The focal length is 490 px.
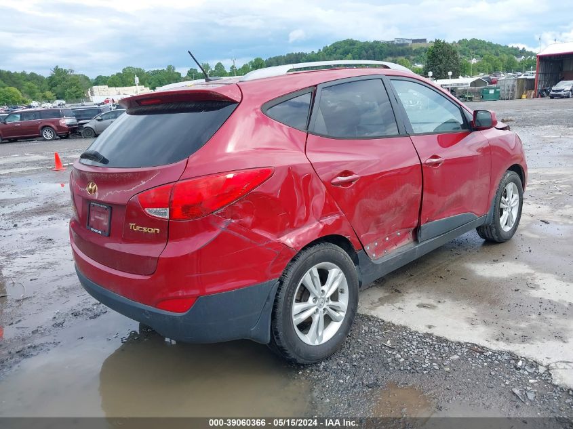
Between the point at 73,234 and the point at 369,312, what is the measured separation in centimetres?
223

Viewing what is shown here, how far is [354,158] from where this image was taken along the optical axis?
323 centimetres

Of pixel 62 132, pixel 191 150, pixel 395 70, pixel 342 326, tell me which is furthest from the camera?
pixel 62 132

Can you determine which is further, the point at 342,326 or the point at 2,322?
the point at 2,322

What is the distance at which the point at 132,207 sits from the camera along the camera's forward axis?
8.71 ft

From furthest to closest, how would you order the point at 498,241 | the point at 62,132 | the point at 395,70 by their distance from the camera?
1. the point at 62,132
2. the point at 498,241
3. the point at 395,70

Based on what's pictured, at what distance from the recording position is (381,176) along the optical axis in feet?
11.1

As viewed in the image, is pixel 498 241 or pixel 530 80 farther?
pixel 530 80

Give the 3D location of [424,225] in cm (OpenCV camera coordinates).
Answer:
(109, 9, 387)

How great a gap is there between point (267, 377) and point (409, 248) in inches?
59.5

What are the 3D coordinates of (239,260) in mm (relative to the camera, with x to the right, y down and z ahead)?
(-255, 248, 2623)

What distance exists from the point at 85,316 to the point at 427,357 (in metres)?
2.72

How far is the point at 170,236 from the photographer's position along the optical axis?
2.56 metres

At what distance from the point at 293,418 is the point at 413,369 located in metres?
0.83

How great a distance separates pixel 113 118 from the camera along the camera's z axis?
76.5 feet

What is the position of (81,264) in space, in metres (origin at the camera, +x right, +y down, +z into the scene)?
(-1.34, 0.33, 3.19)

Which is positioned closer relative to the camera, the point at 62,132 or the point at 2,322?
the point at 2,322

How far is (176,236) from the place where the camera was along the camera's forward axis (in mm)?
2545

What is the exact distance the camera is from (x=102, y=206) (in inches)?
114

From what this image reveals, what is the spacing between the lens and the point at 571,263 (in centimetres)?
446

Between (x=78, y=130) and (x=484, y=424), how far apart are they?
26.4m

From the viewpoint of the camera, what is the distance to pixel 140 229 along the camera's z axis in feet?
8.70

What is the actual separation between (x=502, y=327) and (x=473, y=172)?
1.46 meters
